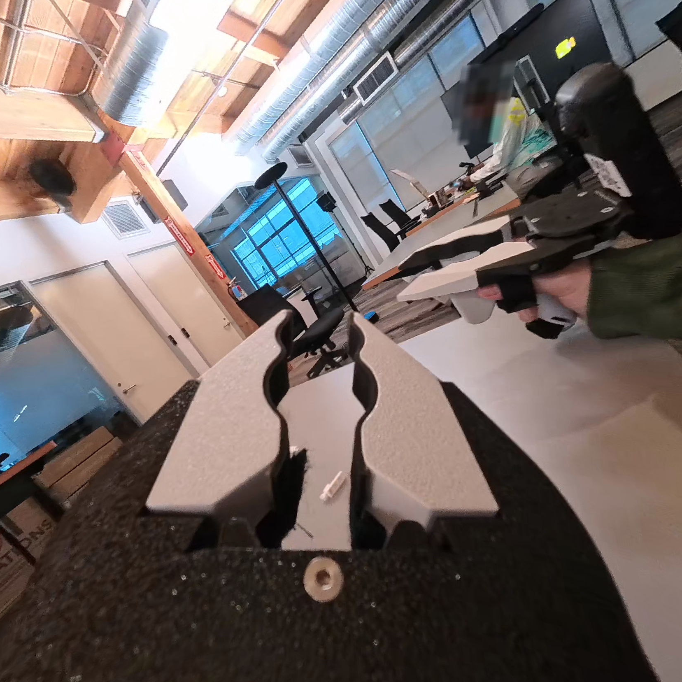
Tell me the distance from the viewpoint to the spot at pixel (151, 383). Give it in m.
Approx. 3.947 m.

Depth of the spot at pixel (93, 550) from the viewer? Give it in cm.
Approx. 5.3 cm.

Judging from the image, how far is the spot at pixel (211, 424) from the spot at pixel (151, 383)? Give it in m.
Approx. 4.552 m.

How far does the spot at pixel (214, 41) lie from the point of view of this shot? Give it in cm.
Approx. 320.4 cm.

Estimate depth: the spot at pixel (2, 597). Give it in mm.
Approx. 2442 mm.

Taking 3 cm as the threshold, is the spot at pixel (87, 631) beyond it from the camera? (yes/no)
Yes.

